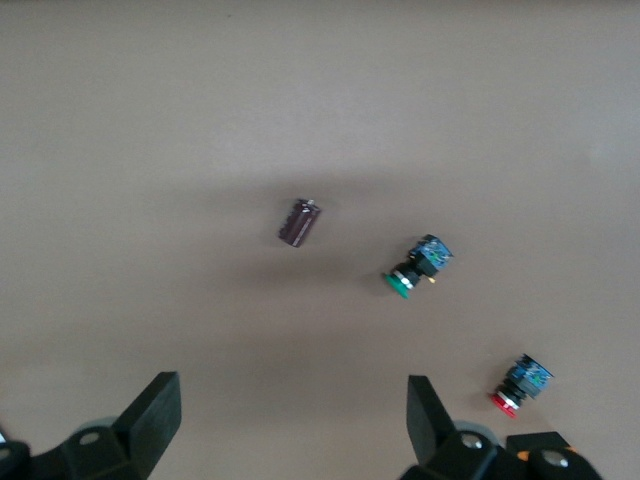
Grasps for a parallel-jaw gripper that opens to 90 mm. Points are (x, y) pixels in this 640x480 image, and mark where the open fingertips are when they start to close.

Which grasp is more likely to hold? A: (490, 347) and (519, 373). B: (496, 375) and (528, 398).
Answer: B

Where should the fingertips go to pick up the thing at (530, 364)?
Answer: [[487, 377], [528, 402]]

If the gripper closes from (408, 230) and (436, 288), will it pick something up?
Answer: Yes

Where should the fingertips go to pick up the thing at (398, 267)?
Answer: [[393, 249], [442, 280]]

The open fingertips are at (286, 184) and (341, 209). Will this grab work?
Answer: No

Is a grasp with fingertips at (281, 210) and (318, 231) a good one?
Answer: Yes

